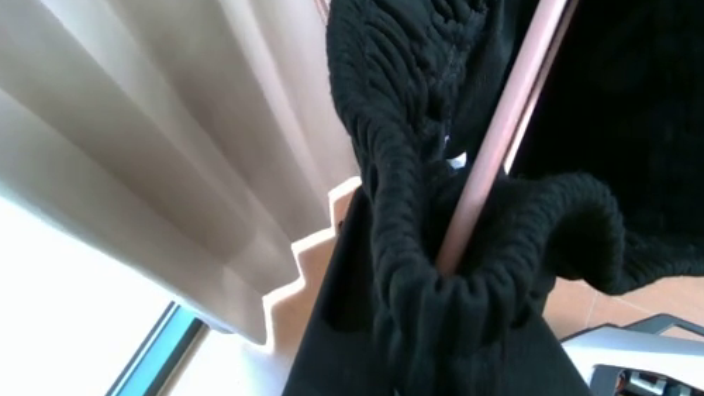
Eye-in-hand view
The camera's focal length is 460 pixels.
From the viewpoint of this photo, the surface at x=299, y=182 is 113.2cm away.
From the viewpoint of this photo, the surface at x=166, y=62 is 68.0cm away.
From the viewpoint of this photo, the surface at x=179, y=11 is 65.7cm away.
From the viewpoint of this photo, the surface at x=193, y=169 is 81.1cm away.
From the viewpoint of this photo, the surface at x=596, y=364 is 91.5cm away.
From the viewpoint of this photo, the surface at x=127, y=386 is 123.5cm away.
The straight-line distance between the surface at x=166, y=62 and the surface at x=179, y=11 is 7.3cm.
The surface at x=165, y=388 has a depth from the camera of 127.1cm.
